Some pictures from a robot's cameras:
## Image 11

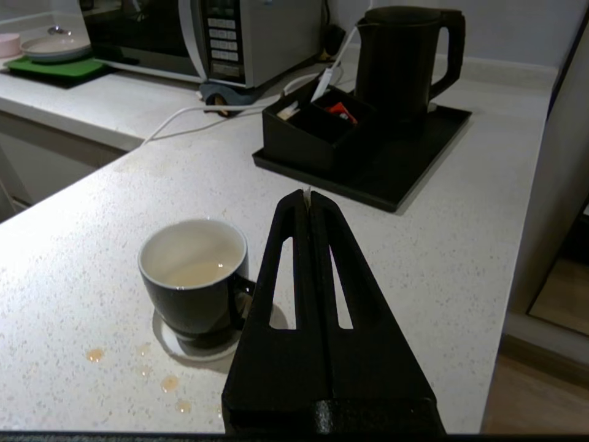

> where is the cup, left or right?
left
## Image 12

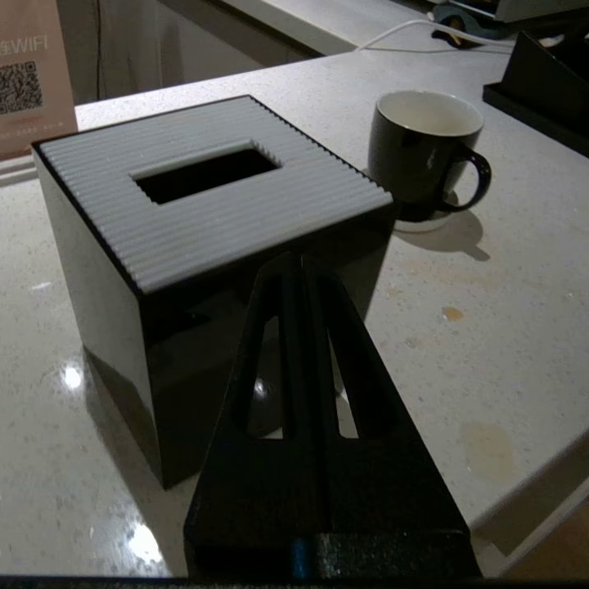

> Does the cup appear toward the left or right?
right
